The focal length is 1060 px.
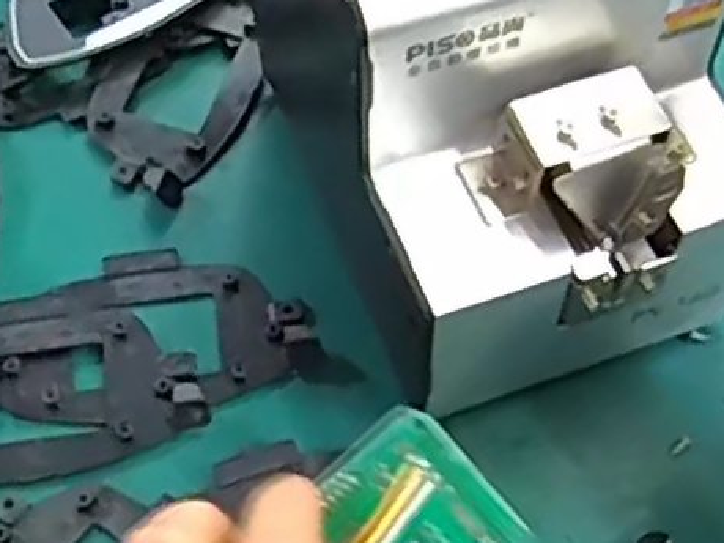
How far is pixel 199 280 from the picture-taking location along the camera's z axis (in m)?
0.414

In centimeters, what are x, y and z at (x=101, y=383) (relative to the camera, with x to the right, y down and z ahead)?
(-9.5, 4.1, 38.7)

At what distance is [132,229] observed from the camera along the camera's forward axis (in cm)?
42.8

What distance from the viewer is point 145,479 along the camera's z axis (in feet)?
1.204

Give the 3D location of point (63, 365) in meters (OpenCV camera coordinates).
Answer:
(-0.110, 0.035, 0.391)

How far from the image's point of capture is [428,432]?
0.927 feet

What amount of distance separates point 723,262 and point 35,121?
0.933 feet

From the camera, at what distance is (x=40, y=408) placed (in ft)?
1.257

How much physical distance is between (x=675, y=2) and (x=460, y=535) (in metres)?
0.172

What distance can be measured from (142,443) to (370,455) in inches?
4.85

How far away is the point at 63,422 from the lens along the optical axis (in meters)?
0.379

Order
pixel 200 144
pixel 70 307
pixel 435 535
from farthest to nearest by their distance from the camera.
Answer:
pixel 200 144, pixel 70 307, pixel 435 535

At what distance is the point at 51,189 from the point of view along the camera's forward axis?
1.430 ft

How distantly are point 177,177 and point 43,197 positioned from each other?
54mm

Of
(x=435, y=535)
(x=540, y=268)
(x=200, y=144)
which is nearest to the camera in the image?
(x=435, y=535)

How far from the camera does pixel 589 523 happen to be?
0.361 m

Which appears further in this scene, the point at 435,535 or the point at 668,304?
the point at 668,304

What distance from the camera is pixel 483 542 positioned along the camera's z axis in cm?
28.1

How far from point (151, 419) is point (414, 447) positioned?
0.428ft

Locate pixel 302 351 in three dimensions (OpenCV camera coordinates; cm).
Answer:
(-2.2, 3.0, 38.9)

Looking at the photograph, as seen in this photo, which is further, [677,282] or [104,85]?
[104,85]

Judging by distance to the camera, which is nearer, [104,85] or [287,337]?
[287,337]

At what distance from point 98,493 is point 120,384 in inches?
1.62
